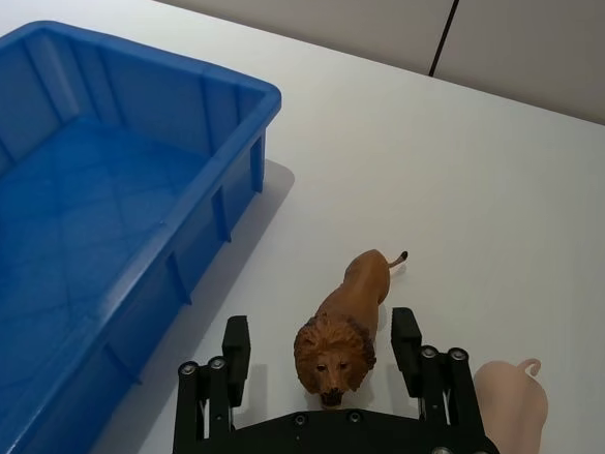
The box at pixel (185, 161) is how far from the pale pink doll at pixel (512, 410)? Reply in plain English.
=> From the pale pink doll at pixel (512, 410) to the box at pixel (185, 161) it is 24.7 cm.
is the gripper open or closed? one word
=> Open
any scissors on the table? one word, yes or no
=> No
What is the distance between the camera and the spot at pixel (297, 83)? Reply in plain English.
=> The spot at pixel (297, 83) sits 37.5 cm from the camera.
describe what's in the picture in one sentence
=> A black gripper with a toy lion between its fingers on a white surface, with a blue plastic bin on the left and a pale pink toy with a curly tail partly visible at the lower right.
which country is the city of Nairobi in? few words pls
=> Kenya, in East Africa
